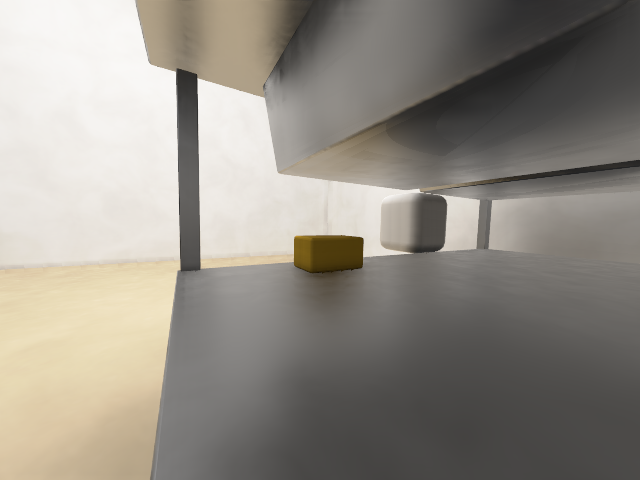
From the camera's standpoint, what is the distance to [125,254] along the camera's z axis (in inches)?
88.18

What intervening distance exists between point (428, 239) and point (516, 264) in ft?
1.004

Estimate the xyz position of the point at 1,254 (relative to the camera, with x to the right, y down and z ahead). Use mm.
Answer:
(-2526, 115, 1853)

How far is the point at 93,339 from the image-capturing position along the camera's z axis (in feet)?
2.701

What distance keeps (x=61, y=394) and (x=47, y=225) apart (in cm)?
223.5

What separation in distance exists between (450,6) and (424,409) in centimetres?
32.0

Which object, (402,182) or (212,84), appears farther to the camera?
(212,84)

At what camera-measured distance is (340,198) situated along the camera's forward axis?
10.061 ft

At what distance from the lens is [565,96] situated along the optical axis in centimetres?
21.8

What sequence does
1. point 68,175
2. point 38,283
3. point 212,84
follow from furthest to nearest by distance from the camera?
point 212,84 > point 68,175 > point 38,283

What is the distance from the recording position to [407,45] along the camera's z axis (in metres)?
0.237

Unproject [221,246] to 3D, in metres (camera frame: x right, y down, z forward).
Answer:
(-1.124, 0.074, 2.666)

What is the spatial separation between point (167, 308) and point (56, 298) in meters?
0.661

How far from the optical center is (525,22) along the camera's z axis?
16.0cm

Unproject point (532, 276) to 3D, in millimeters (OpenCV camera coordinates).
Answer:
(553, 95, 608)

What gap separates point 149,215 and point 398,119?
270.6cm

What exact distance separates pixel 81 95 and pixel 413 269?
2.991 m

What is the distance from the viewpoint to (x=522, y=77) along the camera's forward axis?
0.628 ft

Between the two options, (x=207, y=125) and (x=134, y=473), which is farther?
(x=207, y=125)

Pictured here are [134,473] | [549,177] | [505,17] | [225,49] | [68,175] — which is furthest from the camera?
[68,175]

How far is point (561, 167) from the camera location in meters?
0.474

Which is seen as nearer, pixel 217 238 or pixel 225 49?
pixel 225 49

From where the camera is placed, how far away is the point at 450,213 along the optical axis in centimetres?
180.6
